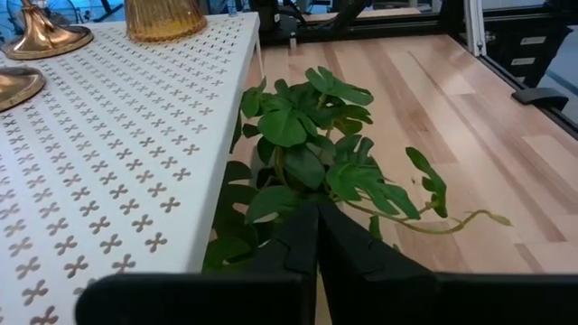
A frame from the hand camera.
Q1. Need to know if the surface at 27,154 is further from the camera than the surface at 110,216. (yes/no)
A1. yes

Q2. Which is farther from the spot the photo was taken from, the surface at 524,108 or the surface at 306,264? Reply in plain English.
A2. In terms of distance to the camera, between the surface at 524,108 and the surface at 306,264 the larger belongs to the surface at 524,108.

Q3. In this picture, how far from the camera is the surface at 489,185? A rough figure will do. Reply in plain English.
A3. The surface at 489,185 sits 301 millimeters from the camera.

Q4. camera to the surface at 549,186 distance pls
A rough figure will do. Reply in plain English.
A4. Seen from the camera, the surface at 549,186 lies at a depth of 294 millimeters.

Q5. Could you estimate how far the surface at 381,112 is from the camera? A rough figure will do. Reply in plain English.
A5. The surface at 381,112 appears at a camera distance of 416 millimeters.

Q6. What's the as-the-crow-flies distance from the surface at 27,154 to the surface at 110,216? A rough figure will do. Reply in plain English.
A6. In the real scene, the surface at 27,154 and the surface at 110,216 are separated by 76 millimeters, point to point.

